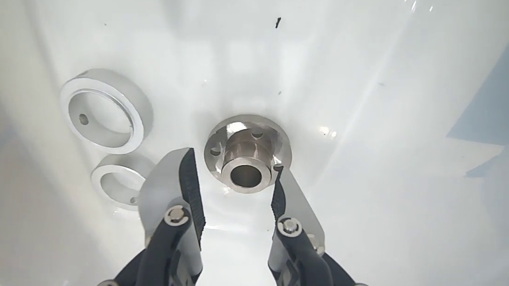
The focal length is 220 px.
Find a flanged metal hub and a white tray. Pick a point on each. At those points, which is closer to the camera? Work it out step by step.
Flanged metal hub: pixel (248, 146), depth ≈ 12.4 cm
White tray: pixel (316, 40), depth ≈ 10.3 cm
Depths: 10.3 < 12.4
Closer: white tray
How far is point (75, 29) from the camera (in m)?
0.11
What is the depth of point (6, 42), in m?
0.11
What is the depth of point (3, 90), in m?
0.13
